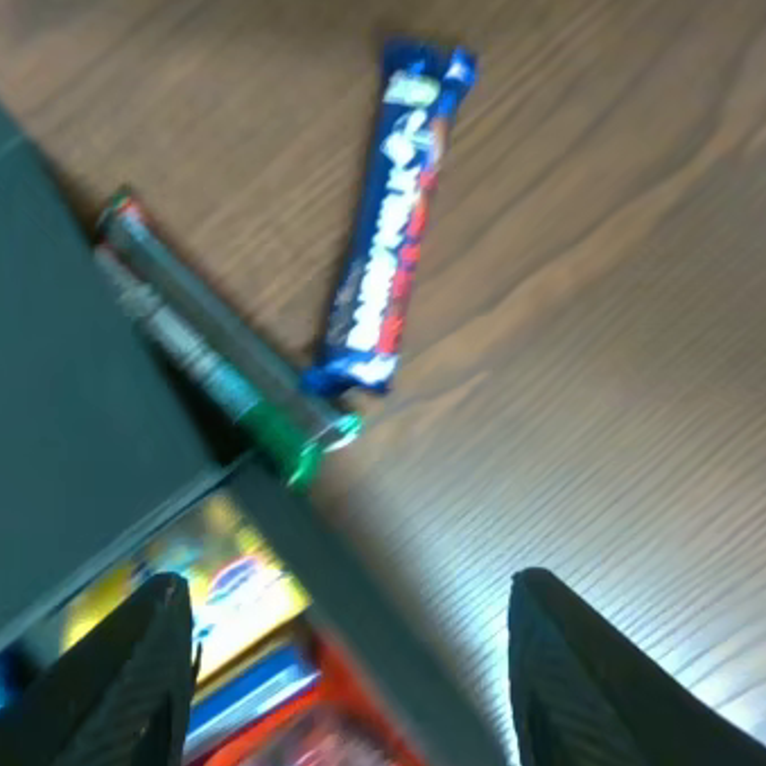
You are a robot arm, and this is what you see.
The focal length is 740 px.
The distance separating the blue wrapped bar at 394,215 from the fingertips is 0.216 m.
